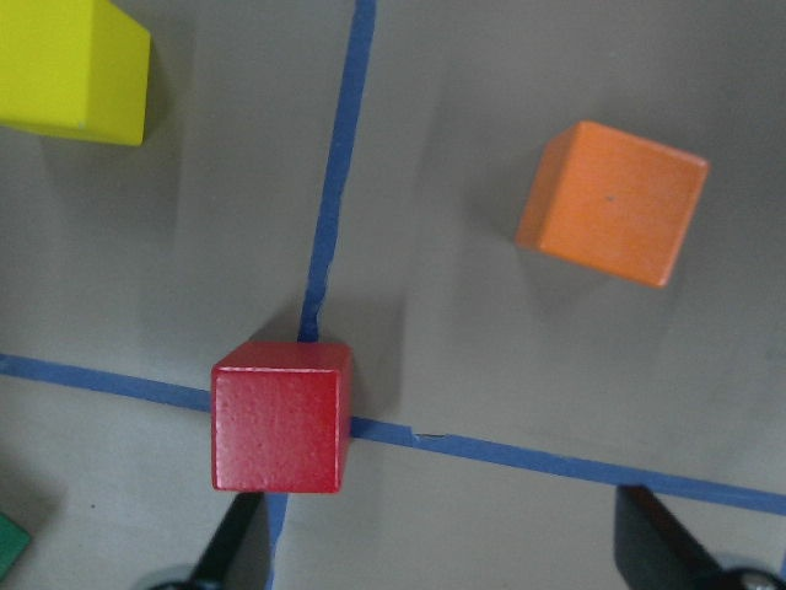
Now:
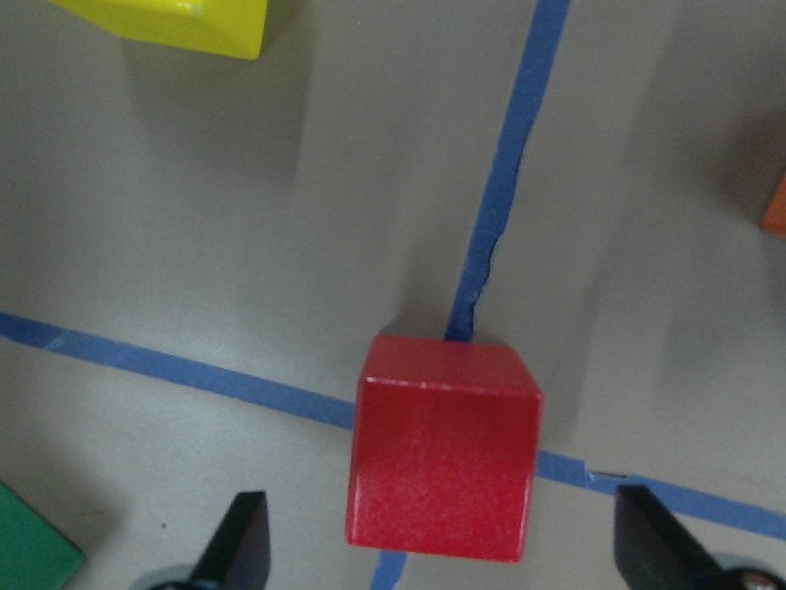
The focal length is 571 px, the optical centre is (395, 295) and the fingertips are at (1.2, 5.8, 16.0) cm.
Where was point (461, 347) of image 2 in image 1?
[303, 345]
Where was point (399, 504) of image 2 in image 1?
[247, 456]
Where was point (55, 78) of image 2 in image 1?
out of view
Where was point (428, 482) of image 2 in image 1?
[266, 438]
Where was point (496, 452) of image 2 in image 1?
[312, 413]
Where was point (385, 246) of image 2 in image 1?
[246, 275]
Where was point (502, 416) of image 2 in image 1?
[314, 387]
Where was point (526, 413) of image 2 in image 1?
[329, 384]
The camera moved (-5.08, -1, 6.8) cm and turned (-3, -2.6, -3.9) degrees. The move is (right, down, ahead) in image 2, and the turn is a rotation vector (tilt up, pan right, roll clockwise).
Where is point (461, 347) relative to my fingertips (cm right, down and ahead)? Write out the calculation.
Same point in image 1: (303, 345)
Lens distortion: small
Corrected for the turn = (303, 345) rotated by (3, 2.6, 3.9) degrees = (327, 309)
Disparity in x = 327 - 461 = -134 px
Pixels from centre = 327 - 395 = -68 px
Depth = (focal length * move right - pixels from centre * move ahead) / disparity = (571 * (-5.08) - (-68) * 6.8) / (-134) = (-2900.68 - (-462.4)) / (-134) = -2438.28 / (-134) = 18.2 cm
Right of the camera = (x - centre x) * depth / focal length = (461 - 395) * 18.2 / 571 = 2.1 cm
Down from the camera = (y - centre y) * depth / focal length = (347 - 295) * 18.2 / 571 = 1.7 cm
From the fingertips = (right, down, depth) - fingertips = (2.1, 1.7, 18.2) - (1.2, 5.8, 16.0) = (0.9, -4.1, 2.2) cm
Would the fingertips close on that exact spot? no
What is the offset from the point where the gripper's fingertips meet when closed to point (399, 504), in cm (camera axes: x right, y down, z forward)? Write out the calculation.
Same point in image 1: (247, 456)
Lens distortion: small
Corrected for the turn = (247, 456) rotated by (3, 2.6, 3.9) degrees = (267, 413)
Disparity in x = 267 - 399 = -132 px
Pixels from centre = 267 - 395 = -128 px
Depth = (focal length * move right - pixels from centre * move ahead) / disparity = (571 * (-5.08) - (-128) * 6.8) / (-132) = (-2900.68 - (-870.4)) / (-132) = -2030.28 / (-132) = 15.4 cm
Right of the camera = (x - centre x) * depth / focal length = (399 - 395) * 15.4 / 571 = 0.1 cm
Down from the camera = (y - centre y) * depth / focal length = (504 - 295) * 15.4 / 571 = 5.6 cm
From the fingertips = (right, down, depth) - fingertips = (0.1, 5.6, 15.4) - (1.2, 5.8, 16.0) = (-1.1, -0.2, -0.6) cm
Would the fingertips close on that exact spot? yes
